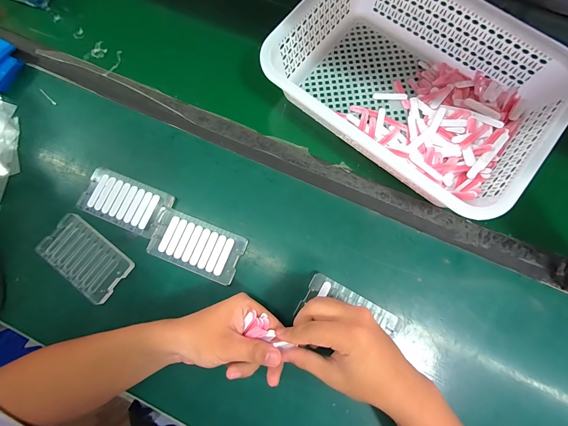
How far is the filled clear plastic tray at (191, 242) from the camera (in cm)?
37.8
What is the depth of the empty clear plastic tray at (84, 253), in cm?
37.8
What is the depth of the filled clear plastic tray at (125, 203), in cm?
39.2
